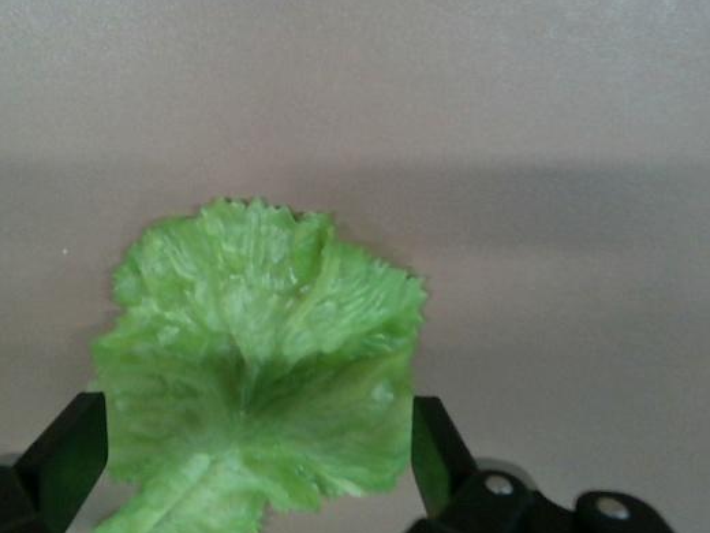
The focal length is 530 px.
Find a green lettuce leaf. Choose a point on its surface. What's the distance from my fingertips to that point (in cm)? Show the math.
Where the fingertips would meet: pixel (263, 408), depth ≈ 16.4 cm
Green lettuce leaf: pixel (254, 360), depth ≈ 18.4 cm
Ahead = object depth - fingertip depth = 18.4 - 16.4 = 2.0 cm
Right of the fingertips ≈ -0.4 cm
Down from the fingertips ≈ -0.9 cm
Straight-line distance = √(ahead² + right² + down²) = √(2.0² + (-0.4)² + (-0.9)²) = 2.2 cm
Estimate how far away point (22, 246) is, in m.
0.187
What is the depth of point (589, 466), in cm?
21.1
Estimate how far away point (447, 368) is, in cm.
20.1
